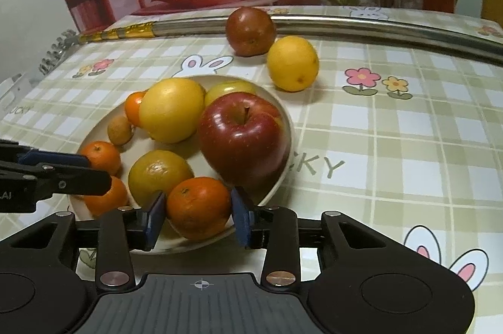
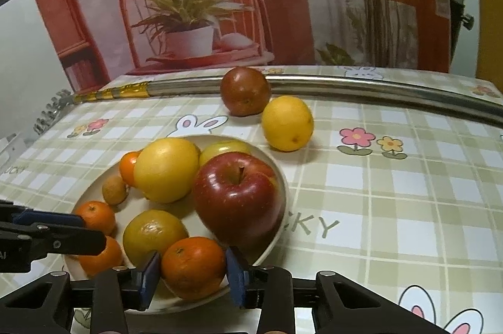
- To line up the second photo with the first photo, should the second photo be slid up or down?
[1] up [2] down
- 1
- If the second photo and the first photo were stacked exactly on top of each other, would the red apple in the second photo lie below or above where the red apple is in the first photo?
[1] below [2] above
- 1
